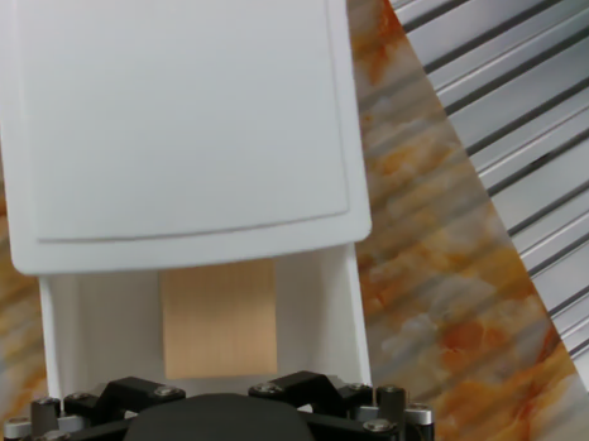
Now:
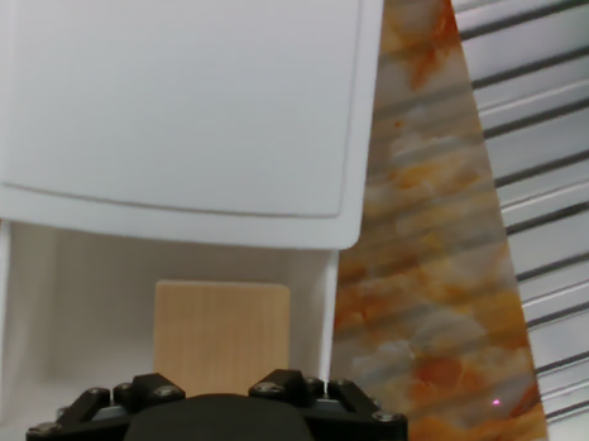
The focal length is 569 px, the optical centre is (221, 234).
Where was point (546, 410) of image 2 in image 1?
[568, 347]
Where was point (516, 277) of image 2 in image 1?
[507, 232]
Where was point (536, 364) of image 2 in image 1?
[547, 307]
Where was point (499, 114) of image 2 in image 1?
[454, 90]
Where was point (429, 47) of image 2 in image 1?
[378, 44]
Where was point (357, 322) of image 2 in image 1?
[376, 308]
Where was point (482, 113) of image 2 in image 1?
[438, 92]
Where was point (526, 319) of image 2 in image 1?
[527, 268]
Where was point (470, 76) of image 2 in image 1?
[421, 62]
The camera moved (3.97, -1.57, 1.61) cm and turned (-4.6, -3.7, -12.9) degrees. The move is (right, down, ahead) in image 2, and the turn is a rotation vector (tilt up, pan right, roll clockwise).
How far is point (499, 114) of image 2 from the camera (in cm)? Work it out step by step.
In image 1: (454, 90)
Lens distortion: small
Without the rotation = (454, 90) rotated by (4.6, 3.7, 12.9) degrees = (537, 99)
Parallax in x = 537 - 499 = 38 px
Pixels from centre = 537 - 221 = 316 px
Depth = (focal length × move right - pixels from centre × move ahead) / parallax = (569 × 3.97 - 316 × 1.61) / 38 = (2258.93 - 508.76) / 38 = 1750.17 / 38 = 46.1 cm
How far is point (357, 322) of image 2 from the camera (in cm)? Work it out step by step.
In image 1: (376, 308)
Lens distortion: small
Without the rotation = (376, 308) rotated by (4.6, 3.7, 12.9) degrees = (399, 300)
Parallax in x = 399 - 357 = 42 px
Pixels from centre = 399 - 221 = 178 px
Depth = (focal length × move right - pixels from centre × move ahead) / parallax = (569 × 3.97 - 178 × 1.61) / 42 = (2258.93 - 286.58) / 42 = 1972.35 / 42 = 47.0 cm
